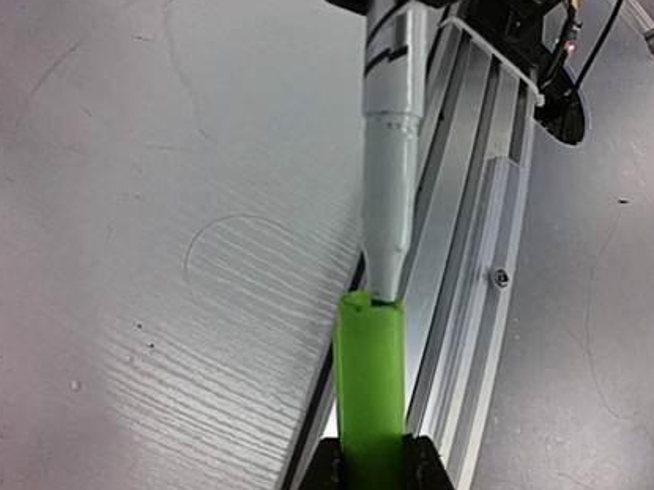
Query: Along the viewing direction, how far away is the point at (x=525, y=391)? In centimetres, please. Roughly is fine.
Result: 28 centimetres.
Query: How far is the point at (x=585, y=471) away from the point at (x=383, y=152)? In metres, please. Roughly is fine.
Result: 0.31 metres.
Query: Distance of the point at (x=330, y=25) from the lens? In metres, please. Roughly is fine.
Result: 0.30 metres.
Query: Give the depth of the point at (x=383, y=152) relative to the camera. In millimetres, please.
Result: 80 millimetres.
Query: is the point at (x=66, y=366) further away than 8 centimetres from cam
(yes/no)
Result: Yes.
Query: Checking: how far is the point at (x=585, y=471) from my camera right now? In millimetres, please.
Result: 295 millimetres.
